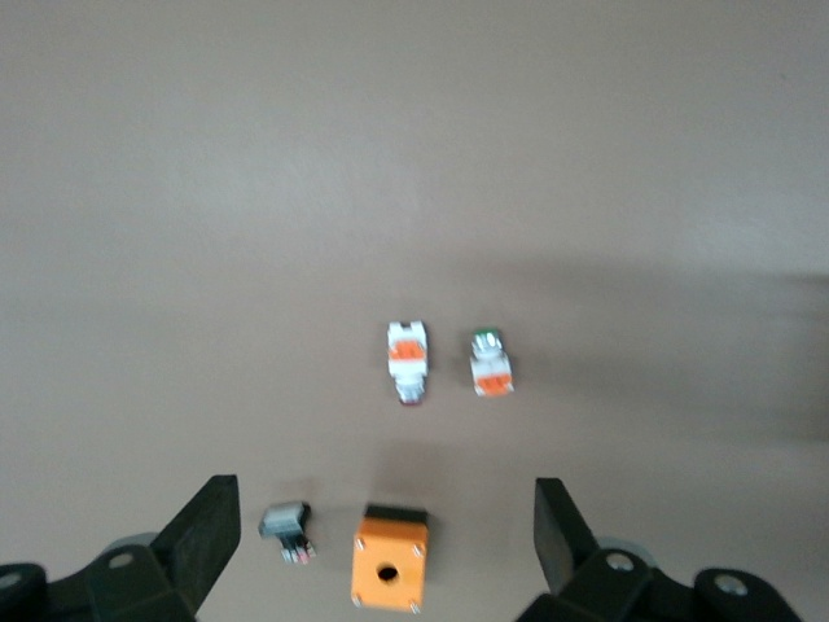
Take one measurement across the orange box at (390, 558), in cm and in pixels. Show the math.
Real span ≈ 7.2 cm
Endpoints: (354, 555), (425, 561)
Span in the image = sqrt((425 - 354)^2 + (561 - 555)^2) = 71 px
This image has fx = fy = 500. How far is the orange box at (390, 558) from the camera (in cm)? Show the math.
Depth = focal length * real span / span in the image = 500 * 7.2 / 71 = 50.7 cm
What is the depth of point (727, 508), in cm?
53.8
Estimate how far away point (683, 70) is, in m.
0.47
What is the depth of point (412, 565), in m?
0.51
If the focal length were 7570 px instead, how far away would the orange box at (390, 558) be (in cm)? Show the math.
Depth = focal length * real span / span in the image = 7570 * 7.2 / 71 = 767.7 cm
